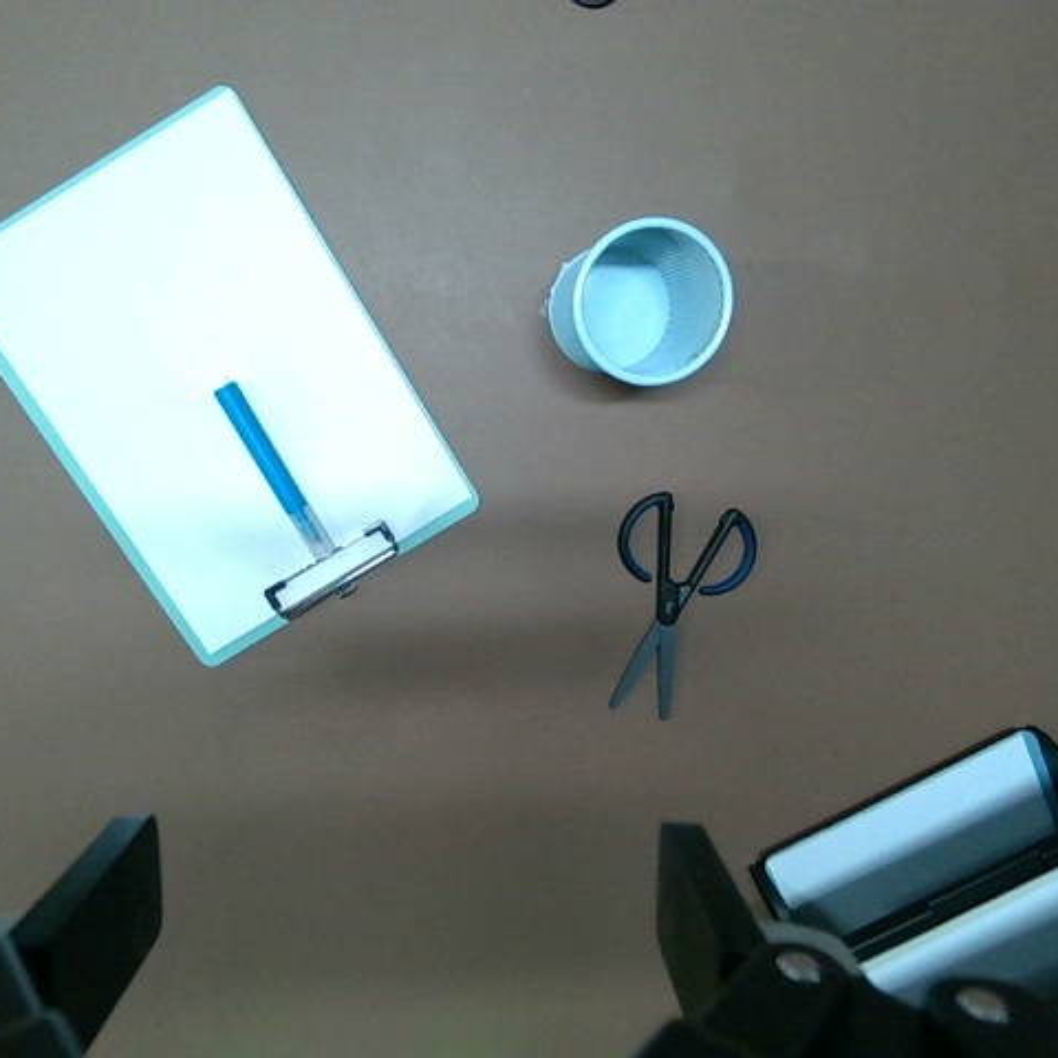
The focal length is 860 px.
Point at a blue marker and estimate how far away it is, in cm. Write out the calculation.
Location: (294, 501)
Endpoints: (223, 386), (328, 557)
Size in pixels = √((328 - 223)² + (557 - 386)²) = 201 px
Real size ≈ 13.0 cm
Distance from the camera = focal length × real size / size in pixels = 860 × 13.0 / 201 = 55.6 cm
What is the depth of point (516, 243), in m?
0.554
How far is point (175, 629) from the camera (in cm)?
58.4
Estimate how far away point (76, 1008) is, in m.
0.118
